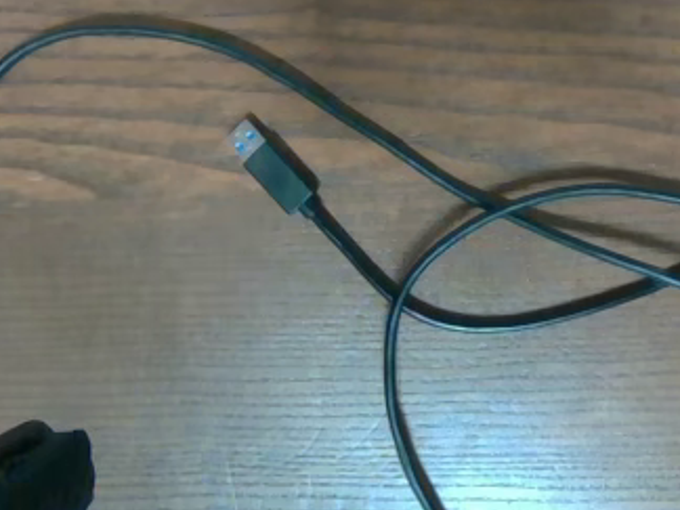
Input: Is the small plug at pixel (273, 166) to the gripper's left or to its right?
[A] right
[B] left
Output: [B]
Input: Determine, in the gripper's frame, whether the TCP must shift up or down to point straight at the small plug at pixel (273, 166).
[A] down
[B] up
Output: [A]
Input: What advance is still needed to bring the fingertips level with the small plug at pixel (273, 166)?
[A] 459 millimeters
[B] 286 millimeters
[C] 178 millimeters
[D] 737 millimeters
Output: [C]
